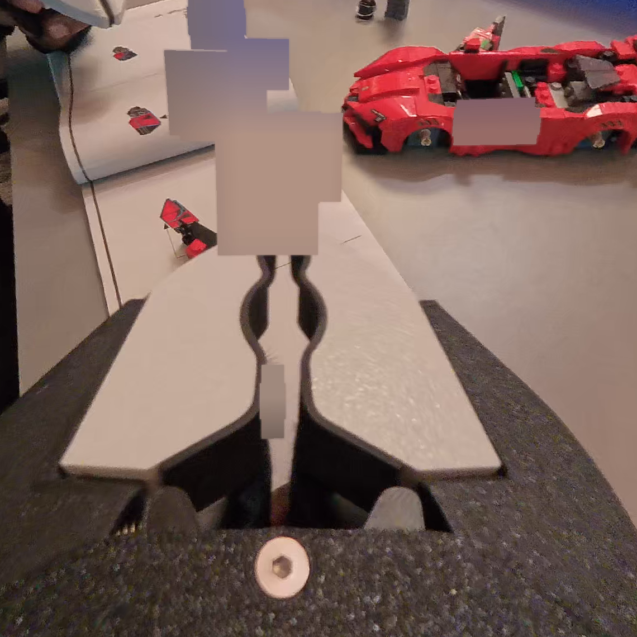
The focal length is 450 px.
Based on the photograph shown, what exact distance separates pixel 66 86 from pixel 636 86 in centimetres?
32.5

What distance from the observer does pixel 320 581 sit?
0.05 meters

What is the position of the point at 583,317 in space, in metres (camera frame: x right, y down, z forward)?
(0.110, -0.003, 0.199)

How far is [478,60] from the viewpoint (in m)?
0.25

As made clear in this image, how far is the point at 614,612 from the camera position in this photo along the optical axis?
5.8cm

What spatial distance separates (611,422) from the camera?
179 mm

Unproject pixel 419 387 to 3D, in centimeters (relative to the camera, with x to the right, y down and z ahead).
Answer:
(1.7, 1.1, 8.0)

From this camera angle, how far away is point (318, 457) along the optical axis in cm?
7.7

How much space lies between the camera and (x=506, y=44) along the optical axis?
0.29 m

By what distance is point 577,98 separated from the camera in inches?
9.28

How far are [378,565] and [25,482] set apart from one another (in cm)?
4.7

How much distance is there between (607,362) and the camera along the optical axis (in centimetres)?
19.0

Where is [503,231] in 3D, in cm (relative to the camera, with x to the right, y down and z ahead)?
(8.8, -4.5, 22.0)

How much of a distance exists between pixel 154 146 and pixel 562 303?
0.21m

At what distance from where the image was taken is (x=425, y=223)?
22.2cm
